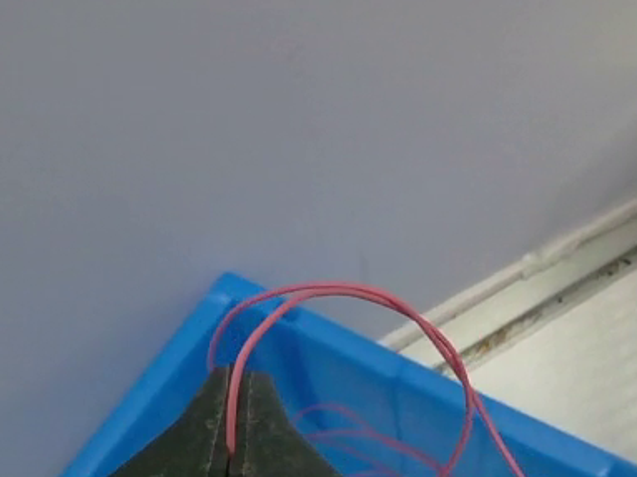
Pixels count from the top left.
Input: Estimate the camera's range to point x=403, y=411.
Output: ~25.5 centimetres
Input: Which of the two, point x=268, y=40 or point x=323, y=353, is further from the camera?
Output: point x=323, y=353
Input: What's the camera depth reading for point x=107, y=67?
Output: ~19.6 centimetres
